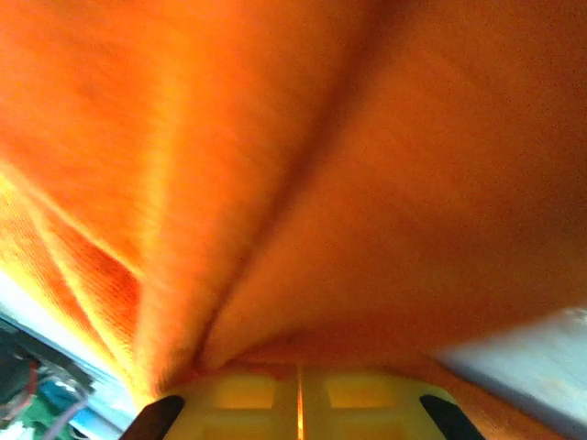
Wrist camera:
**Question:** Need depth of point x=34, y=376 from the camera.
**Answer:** 38.9 cm.

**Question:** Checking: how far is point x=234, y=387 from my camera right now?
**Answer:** 7.0 cm.

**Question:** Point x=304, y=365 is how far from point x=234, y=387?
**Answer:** 1.5 cm.

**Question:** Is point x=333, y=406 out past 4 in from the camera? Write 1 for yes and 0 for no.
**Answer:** 0

